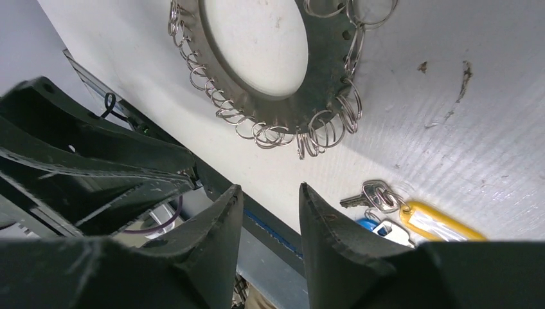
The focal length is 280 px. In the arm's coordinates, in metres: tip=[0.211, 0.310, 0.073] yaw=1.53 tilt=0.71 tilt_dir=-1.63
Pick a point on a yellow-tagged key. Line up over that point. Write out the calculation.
Yellow-tagged key: pixel (426, 221)
Spot straight below the gripper: (324, 130)
Error right in the picture ≈ 0.078 m
Error up in the picture ≈ -0.026 m
Picture right, in the arm's axes = (cos(yaw), sin(yaw)) = (cos(1.53), sin(1.53)) = (0.041, 0.999)
Picture up, in the arm's axes = (-sin(yaw), cos(yaw)) = (-0.999, 0.041)
Move = error right × picture right + error up × picture up = 0.078 × (0.041, 0.999) + (-0.026) × (-0.999, 0.041) = (0.029, 0.077) m
Goal = tip + move = (0.211, 0.310) + (0.029, 0.077) = (0.240, 0.387) m
Distance to move = √(0.029² + 0.077²) = 0.082 m
Lined up before the move (within 0.02 m)? 0.082 ≥ 0.02, so no
